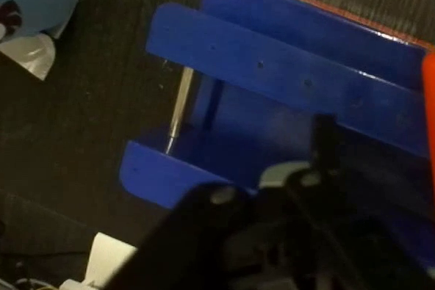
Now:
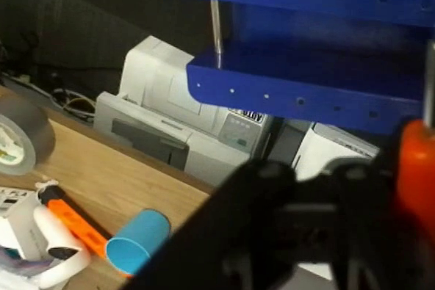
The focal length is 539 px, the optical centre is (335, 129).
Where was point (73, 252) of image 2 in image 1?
out of view
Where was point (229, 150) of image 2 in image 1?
out of view
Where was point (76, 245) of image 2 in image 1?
out of view
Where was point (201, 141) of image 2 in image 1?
out of view
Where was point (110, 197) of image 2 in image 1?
out of view
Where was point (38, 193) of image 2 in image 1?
out of view
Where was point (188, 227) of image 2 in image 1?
on the gripper
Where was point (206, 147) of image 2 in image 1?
out of view
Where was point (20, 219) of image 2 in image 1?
out of view
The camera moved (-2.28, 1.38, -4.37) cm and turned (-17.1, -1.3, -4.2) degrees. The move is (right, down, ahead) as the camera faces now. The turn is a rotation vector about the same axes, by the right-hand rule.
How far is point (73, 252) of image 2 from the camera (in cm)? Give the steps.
Match in image 1: out of view, so can't triangulate
Depth by eye ≈ 105.0 cm
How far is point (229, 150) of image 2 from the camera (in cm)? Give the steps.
Match in image 1: out of view, so can't triangulate
Depth by eye ≈ 137.2 cm
